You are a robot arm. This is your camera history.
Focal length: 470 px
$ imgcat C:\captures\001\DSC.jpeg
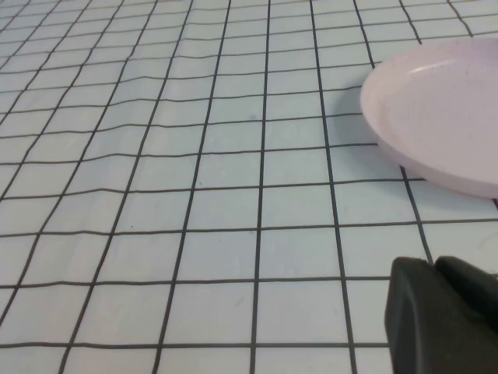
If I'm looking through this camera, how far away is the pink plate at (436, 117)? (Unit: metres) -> Approximately 0.348 metres
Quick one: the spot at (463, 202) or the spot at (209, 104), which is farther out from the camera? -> The spot at (209, 104)
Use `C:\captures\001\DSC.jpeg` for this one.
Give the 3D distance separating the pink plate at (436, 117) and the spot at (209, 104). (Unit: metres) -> Approximately 0.184 metres
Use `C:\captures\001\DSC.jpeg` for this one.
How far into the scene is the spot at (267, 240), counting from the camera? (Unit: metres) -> Approximately 0.286 metres
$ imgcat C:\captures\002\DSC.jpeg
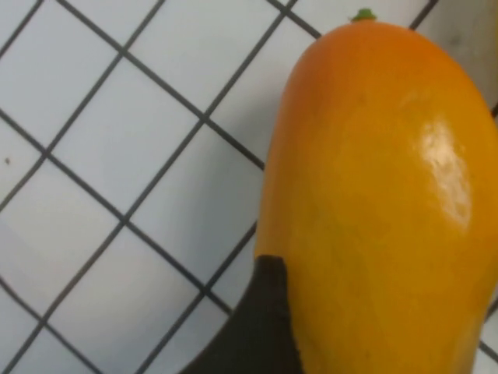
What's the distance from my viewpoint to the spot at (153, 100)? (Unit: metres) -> Approximately 0.180 metres
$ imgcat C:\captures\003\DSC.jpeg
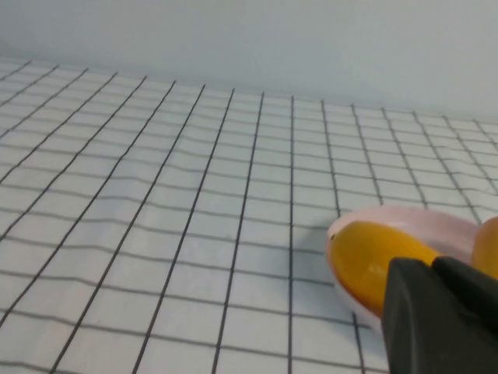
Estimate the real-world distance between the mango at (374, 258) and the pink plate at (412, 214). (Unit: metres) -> Approximately 0.138 metres
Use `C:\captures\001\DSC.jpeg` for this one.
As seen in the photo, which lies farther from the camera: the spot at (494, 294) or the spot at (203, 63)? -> The spot at (203, 63)
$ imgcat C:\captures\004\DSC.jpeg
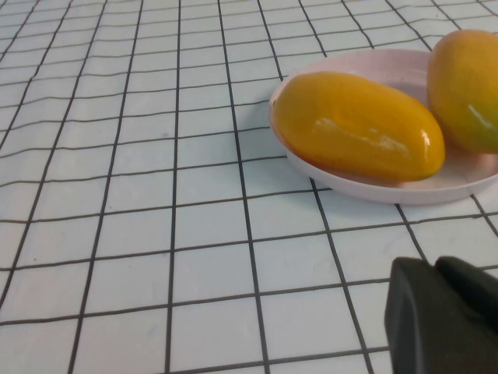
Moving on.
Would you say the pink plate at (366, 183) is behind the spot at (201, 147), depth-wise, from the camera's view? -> No
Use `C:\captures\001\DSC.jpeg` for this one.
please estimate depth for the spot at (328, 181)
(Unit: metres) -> Approximately 0.317 metres
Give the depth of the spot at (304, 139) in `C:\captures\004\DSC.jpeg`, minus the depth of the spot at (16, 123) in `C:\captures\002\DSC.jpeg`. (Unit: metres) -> 0.115 metres
